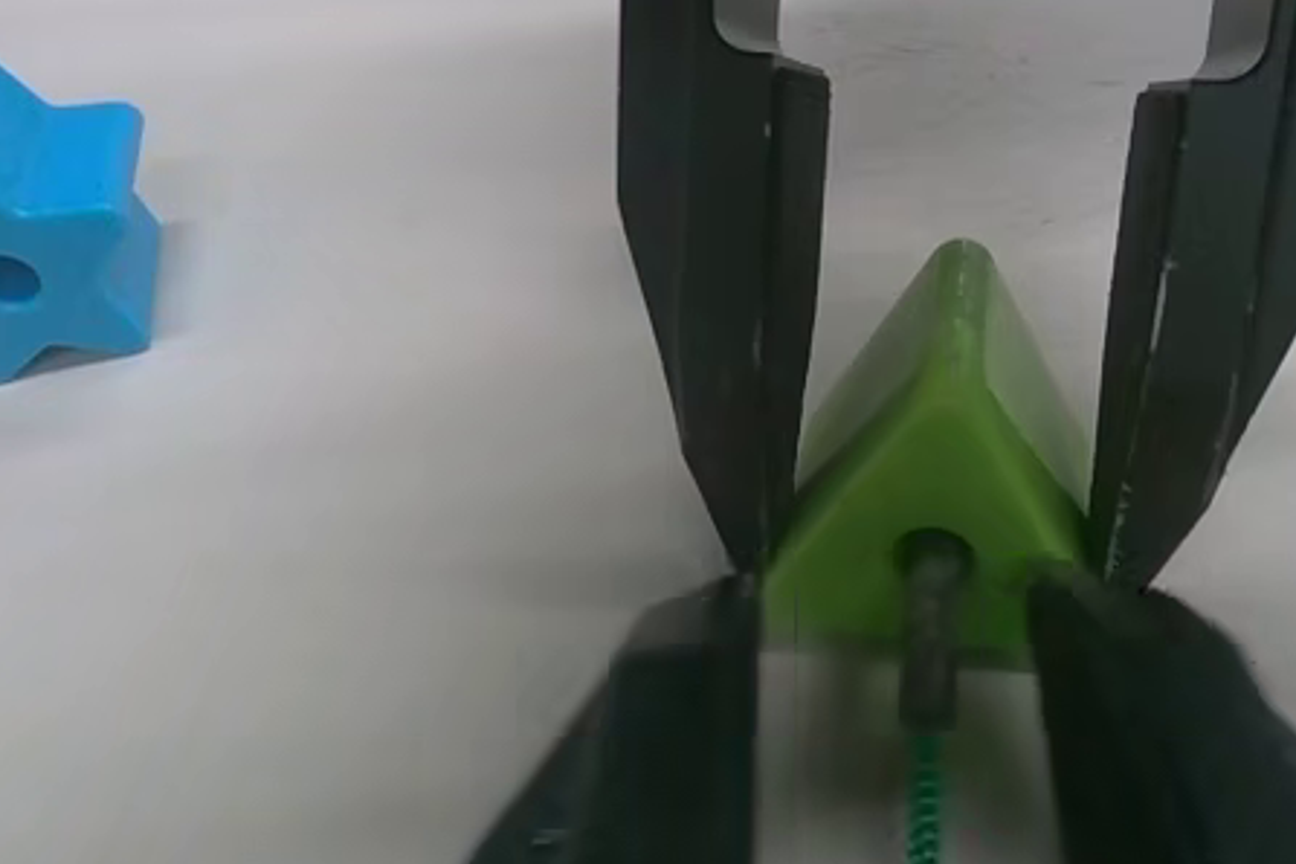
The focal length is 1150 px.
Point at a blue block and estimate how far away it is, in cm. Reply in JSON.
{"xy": [13, 230], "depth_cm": 13.9}
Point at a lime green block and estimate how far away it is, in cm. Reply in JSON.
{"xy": [946, 430], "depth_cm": 9.4}
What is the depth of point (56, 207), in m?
0.140
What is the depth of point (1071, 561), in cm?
10.0
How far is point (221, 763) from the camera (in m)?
0.111
